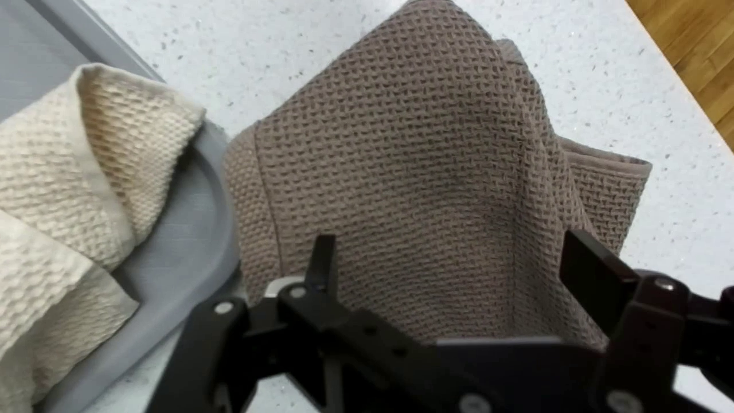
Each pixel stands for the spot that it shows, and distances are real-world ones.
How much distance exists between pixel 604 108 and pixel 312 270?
199 mm

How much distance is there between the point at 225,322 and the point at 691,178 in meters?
0.282

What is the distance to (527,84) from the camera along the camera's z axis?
0.206 metres

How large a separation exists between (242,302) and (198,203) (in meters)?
0.121

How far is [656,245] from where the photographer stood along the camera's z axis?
265 mm

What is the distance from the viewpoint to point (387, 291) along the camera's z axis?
0.699 feet

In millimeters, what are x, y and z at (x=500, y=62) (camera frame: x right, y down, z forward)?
(59, -63, 191)

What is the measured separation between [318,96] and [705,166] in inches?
9.39

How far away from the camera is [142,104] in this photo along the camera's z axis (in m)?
0.182

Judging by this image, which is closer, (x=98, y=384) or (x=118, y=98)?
(x=118, y=98)

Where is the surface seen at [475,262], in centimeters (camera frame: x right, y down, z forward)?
(5.5, 3.2, 22.1)

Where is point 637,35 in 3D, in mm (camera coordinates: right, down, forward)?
(145, -91, 228)

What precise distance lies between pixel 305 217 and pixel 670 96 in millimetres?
218

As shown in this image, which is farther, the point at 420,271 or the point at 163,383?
the point at 420,271

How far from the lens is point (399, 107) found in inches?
7.44

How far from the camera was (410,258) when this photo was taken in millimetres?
209

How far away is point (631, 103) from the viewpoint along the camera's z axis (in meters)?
0.237

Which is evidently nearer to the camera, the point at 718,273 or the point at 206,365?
the point at 206,365

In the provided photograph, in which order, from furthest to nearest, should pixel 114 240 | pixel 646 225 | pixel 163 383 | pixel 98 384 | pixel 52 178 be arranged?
1. pixel 646 225
2. pixel 98 384
3. pixel 114 240
4. pixel 52 178
5. pixel 163 383

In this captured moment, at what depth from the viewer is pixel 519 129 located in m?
0.197

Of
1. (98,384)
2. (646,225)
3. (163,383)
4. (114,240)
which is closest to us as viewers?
(163,383)

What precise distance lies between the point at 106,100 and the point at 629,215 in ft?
0.874

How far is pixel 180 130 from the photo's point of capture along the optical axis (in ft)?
0.601
